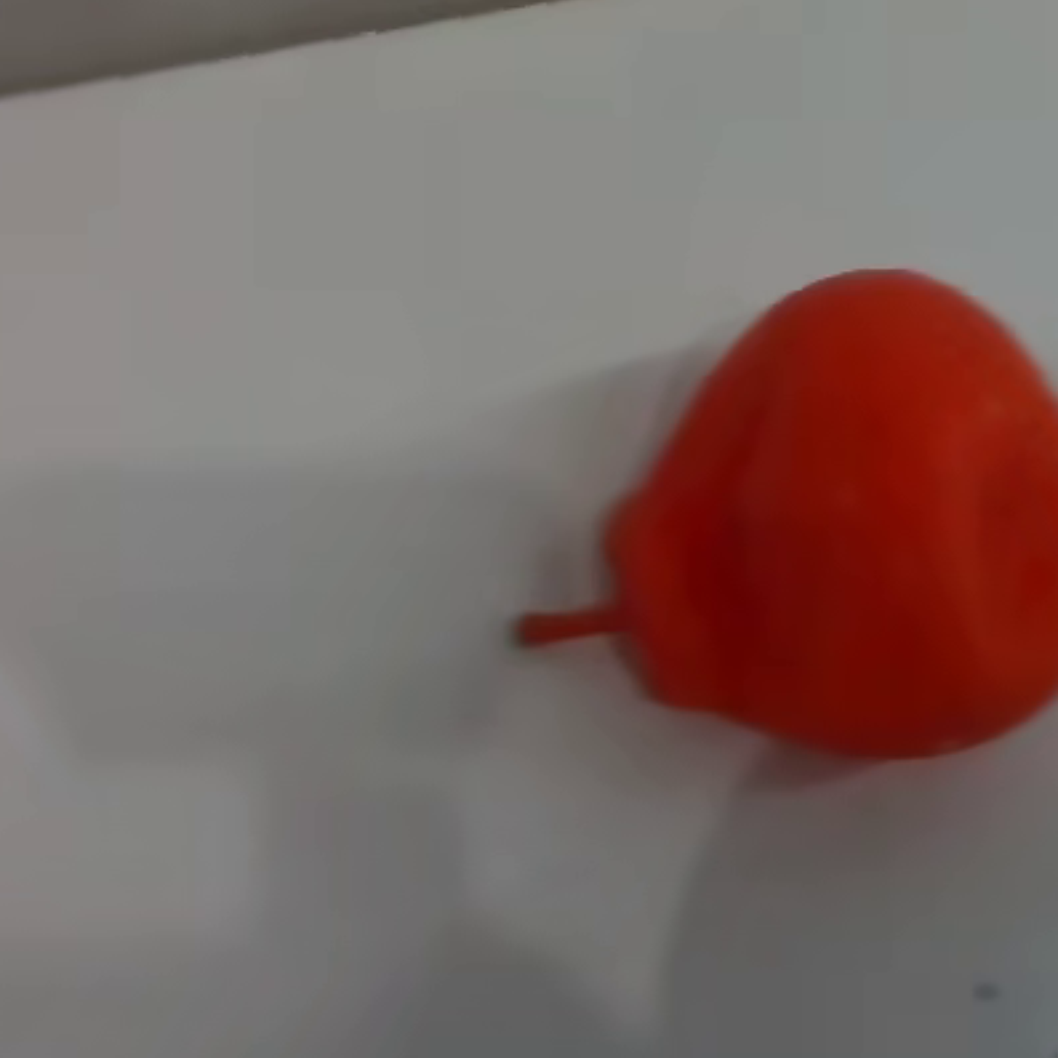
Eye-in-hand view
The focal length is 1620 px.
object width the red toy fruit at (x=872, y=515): 8.1 centimeters
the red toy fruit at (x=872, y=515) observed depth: 25.1 centimeters
